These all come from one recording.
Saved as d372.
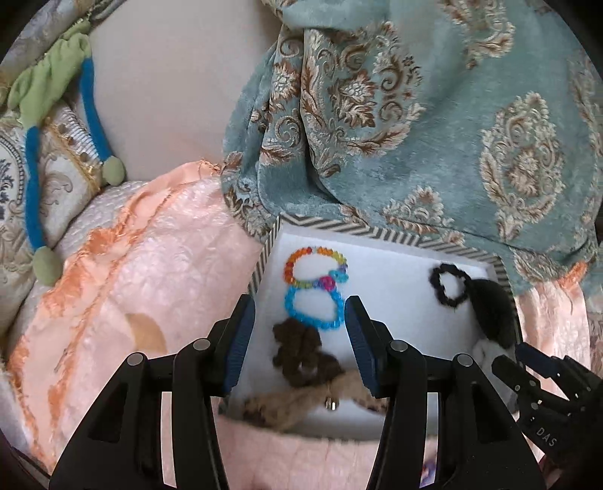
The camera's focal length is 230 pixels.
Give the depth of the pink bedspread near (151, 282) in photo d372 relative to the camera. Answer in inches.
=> 9.6 inches
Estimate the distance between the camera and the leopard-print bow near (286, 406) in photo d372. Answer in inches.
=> 5.7 inches
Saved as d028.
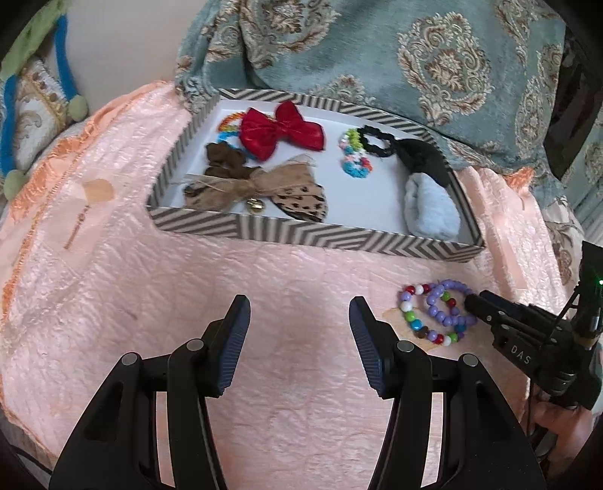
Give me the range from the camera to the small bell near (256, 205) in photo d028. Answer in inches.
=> 7.8 inches
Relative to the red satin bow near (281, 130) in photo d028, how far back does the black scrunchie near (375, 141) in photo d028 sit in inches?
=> 2.2 inches
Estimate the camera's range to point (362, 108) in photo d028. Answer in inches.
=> 11.3 inches
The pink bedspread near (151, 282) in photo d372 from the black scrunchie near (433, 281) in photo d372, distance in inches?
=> 13.9 inches
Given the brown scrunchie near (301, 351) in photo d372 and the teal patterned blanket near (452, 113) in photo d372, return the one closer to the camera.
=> the brown scrunchie
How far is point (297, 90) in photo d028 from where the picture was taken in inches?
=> 12.4 inches
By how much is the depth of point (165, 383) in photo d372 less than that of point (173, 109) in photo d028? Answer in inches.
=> 9.1 inches
